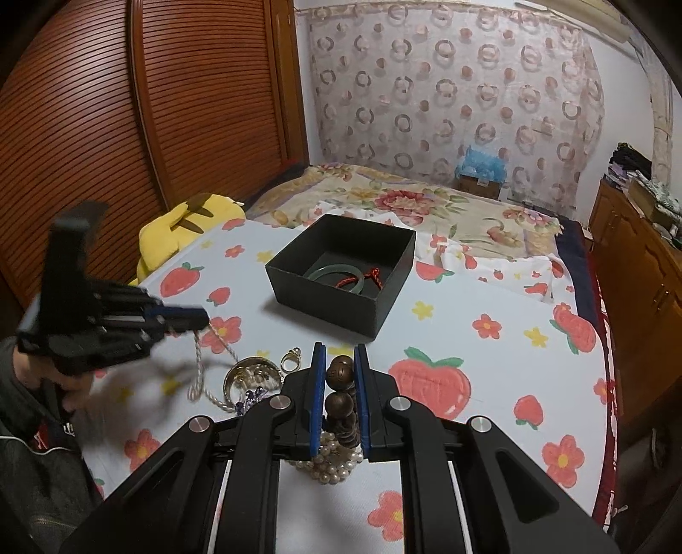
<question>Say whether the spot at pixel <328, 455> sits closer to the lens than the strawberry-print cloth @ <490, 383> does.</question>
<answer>Yes.</answer>
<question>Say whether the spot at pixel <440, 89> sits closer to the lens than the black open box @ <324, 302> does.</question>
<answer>No.</answer>
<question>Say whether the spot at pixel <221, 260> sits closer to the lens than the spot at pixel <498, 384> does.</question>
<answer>No.</answer>
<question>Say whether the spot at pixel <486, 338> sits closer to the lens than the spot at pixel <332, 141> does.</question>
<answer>Yes.</answer>
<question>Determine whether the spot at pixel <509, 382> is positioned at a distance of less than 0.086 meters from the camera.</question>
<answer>No.</answer>
